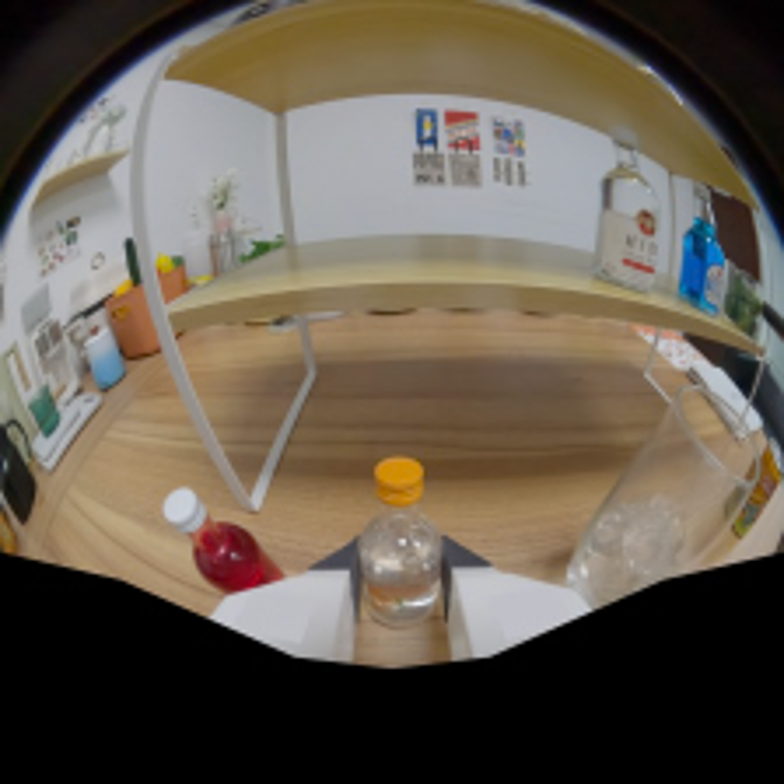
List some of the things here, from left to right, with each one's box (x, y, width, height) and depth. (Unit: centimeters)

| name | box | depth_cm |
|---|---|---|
| red liquid bottle | [164, 486, 120, 106] | 10.9 |
| wooden shelf | [168, 234, 595, 120] | 12.2 |

